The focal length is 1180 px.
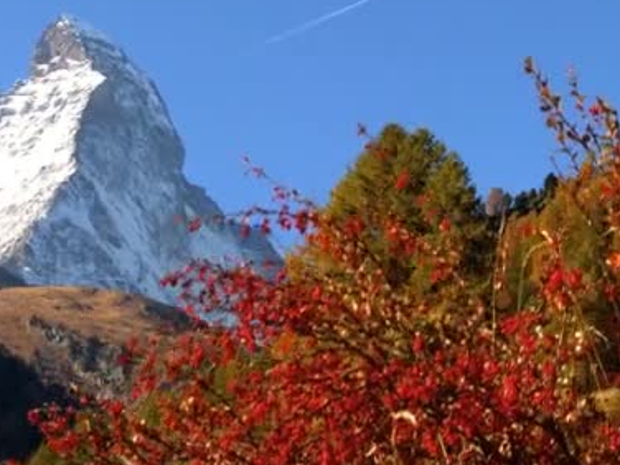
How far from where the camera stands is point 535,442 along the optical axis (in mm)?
4458

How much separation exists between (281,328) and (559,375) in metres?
1.39

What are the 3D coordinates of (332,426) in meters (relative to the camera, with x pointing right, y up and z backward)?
(0.10, -0.83, -5.05)

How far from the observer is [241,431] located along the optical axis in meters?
5.80

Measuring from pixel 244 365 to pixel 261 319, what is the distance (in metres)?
0.59

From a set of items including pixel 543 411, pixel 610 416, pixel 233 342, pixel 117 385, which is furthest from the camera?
pixel 117 385

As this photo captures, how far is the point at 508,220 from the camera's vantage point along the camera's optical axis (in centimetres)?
598

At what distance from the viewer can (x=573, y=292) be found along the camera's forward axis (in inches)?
179

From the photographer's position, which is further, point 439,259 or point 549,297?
point 439,259

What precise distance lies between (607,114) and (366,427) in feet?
5.58

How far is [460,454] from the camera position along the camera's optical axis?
4.50 meters

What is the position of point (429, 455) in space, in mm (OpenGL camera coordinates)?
(481, -899, -4746)

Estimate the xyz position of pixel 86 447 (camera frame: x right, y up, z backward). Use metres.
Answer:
(-1.24, -1.20, -6.59)

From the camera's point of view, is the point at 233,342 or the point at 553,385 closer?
the point at 553,385

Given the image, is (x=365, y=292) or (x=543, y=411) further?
(x=365, y=292)

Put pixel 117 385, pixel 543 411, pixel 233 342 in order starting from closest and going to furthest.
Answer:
pixel 543 411 → pixel 233 342 → pixel 117 385

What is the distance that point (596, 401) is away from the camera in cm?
506

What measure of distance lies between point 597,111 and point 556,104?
157 mm

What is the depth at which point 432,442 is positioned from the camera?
15.1 ft

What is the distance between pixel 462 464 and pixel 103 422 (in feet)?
8.96

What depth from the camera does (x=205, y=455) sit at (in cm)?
543

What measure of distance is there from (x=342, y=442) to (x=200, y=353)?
5.37 feet

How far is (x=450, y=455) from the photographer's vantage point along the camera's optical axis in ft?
15.4
